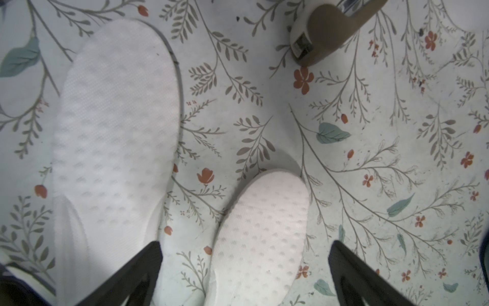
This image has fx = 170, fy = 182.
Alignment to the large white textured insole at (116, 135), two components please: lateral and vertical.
left by 8.5 cm, up by 4.6 cm

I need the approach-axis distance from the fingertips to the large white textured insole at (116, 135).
4.4 cm

